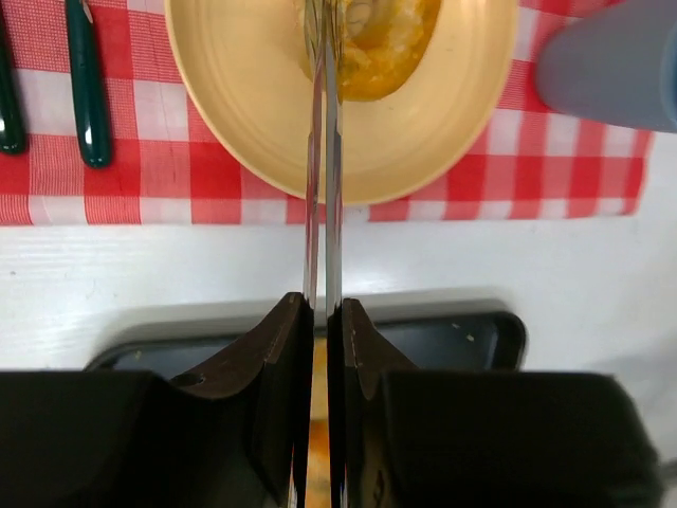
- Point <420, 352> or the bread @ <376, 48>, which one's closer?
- the bread @ <376, 48>
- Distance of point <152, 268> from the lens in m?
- 0.260 metres
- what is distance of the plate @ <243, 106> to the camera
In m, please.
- 0.231 metres
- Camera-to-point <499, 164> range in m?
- 0.298 metres
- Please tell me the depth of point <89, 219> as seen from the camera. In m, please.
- 0.229 metres
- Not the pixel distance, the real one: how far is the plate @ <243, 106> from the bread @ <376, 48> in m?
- 0.079 metres
